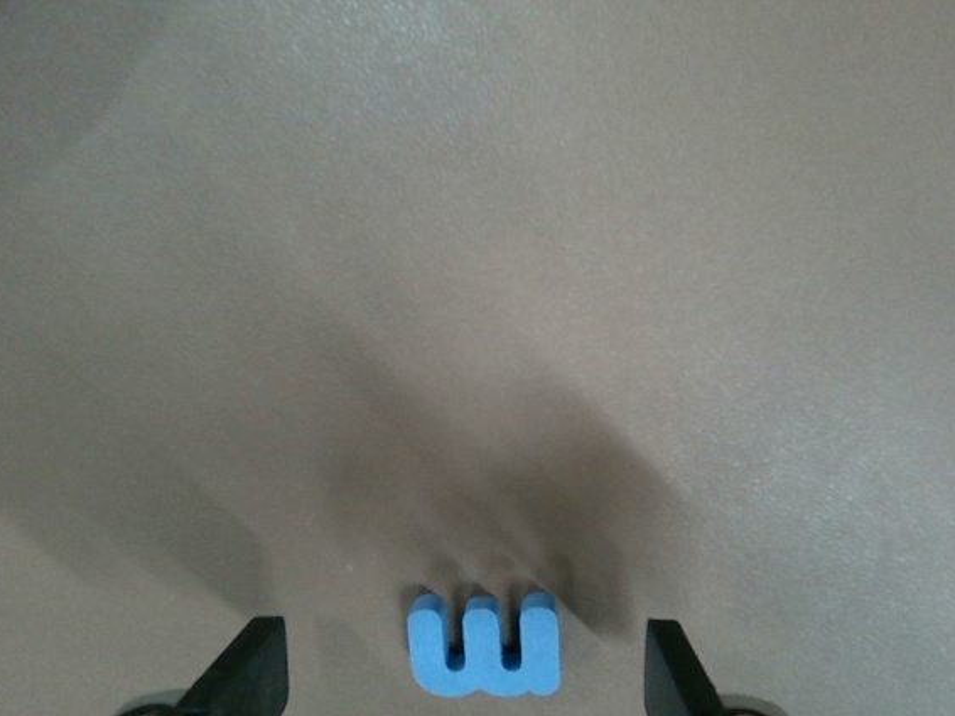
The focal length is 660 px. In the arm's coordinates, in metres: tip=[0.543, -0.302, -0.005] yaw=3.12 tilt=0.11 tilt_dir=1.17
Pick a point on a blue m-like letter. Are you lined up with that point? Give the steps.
Blue m-like letter: pixel (488, 667)
Going straight down, the gripper lands at: (465, 660)
Gap right in the image ≈ 0.007 m
Gap up in the image ≈ 0.002 m
Image right, in the arm's axes = (cos(yaw), sin(yaw)) = (cos(3.12), sin(3.12)) = (-1.000, 0.022)
Image up, in the arm's axes = (-sin(yaw), cos(yaw)) = (-0.022, -1.000)
Move = gap right × image right + gap up × image up = 0.007 × (-1.000, 0.022) + 0.002 × (-0.022, -1.000) = (-0.007, -0.002) m
New position = tip + move = (0.543, -0.302) + (-0.007, -0.002) = (0.536, -0.304) m
Distance to move = √((-0.007)² + (-0.002)²) = 0.007 m
Lined up (within 0.02 m)? 0.007 < 0.02, so yes
